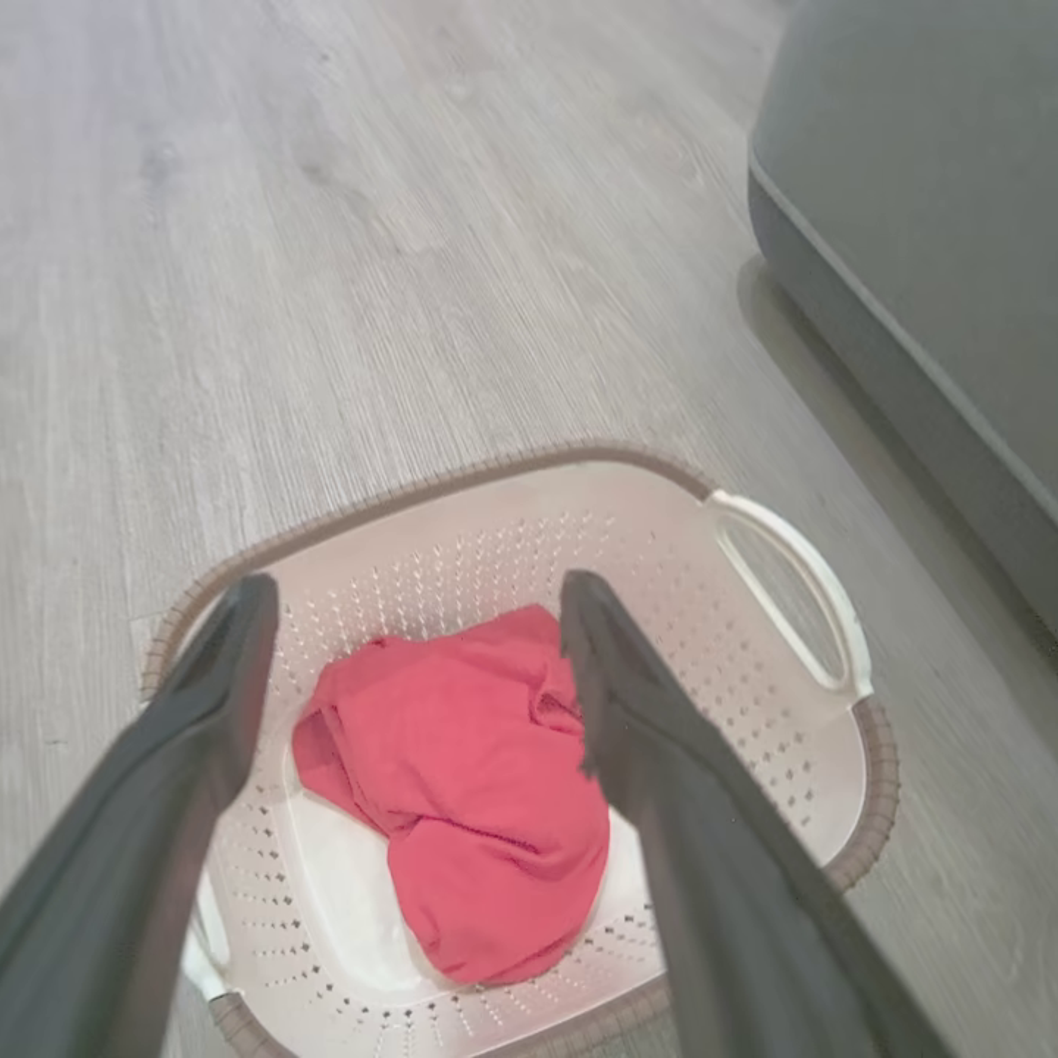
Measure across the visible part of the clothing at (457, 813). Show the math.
Physical span: about 17.1 cm
Endpoints: (414, 643), (501, 982)
Span in pixels = sqrt((501 - 414)^2 + (982 - 643)^2) = 350 px
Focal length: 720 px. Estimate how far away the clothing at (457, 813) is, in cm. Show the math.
Distance from the camera = focal length * physical span / span in pixels = 720 * 17.1 / 350 = 35.2 cm
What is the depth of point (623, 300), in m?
0.653
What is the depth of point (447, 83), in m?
0.861
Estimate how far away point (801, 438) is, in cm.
56.8
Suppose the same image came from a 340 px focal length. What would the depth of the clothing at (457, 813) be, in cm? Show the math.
Distance from the camera = focal length * physical span / span in pixels = 340 * 17.1 / 350 = 16.6 cm
